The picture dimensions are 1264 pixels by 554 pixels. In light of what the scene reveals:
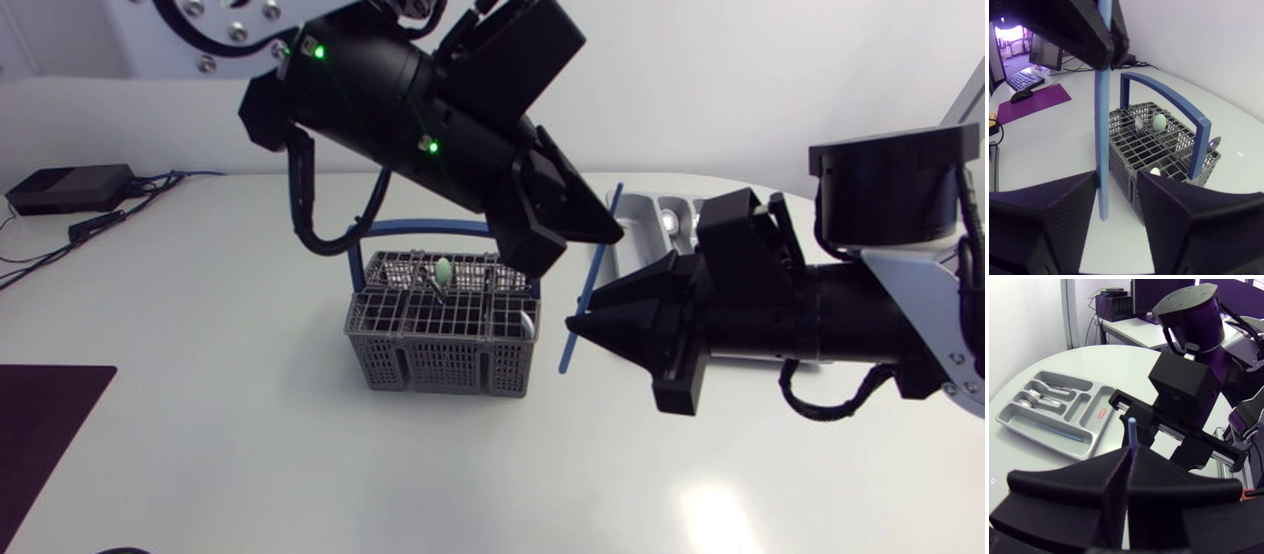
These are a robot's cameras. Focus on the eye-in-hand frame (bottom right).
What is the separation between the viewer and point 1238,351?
15.4 cm

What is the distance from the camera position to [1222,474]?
37.0 centimetres

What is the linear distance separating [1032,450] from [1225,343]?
1.689 ft

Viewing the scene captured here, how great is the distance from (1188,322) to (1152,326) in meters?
1.148

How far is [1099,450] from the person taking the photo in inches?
18.04

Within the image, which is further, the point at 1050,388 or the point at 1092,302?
the point at 1092,302

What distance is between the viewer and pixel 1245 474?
34.8 centimetres

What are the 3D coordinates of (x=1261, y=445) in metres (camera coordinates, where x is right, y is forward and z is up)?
(1.259, 1.248, -0.300)

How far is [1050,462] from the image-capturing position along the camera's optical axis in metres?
0.428

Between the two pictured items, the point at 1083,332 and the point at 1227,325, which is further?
the point at 1083,332

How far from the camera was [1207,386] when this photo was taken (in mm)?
122

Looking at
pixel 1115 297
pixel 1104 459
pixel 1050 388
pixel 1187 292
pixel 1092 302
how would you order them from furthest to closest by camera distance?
pixel 1092 302 → pixel 1115 297 → pixel 1050 388 → pixel 1187 292 → pixel 1104 459

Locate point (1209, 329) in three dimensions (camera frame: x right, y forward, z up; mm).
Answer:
(77, 132, 81)

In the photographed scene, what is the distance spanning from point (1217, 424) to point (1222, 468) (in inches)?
7.27

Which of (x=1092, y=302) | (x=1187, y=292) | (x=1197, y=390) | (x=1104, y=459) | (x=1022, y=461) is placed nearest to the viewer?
(x=1104, y=459)

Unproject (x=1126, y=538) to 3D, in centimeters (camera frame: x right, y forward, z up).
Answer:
(-0.5, 30.5, -26.2)

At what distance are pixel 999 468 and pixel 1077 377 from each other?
40.7cm

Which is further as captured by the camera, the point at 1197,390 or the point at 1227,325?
the point at 1227,325

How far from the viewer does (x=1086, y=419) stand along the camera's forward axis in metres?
0.510

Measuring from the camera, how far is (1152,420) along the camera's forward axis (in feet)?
0.546

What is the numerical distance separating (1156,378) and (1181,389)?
2.2 cm

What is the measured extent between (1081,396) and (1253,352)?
1.619ft

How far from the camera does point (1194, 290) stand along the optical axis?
0.129m
